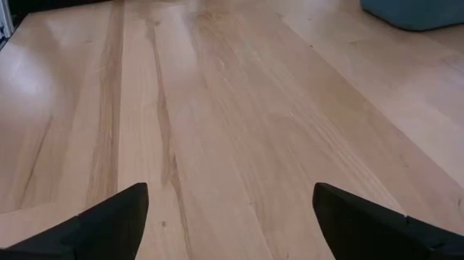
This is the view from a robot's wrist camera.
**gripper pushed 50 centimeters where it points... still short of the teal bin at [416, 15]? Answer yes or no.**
no

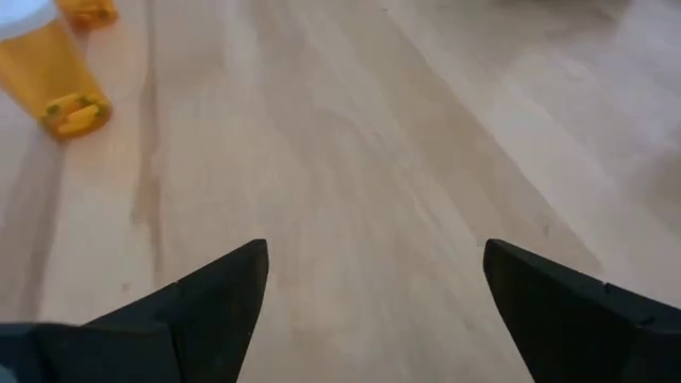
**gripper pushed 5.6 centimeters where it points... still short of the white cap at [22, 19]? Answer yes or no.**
yes

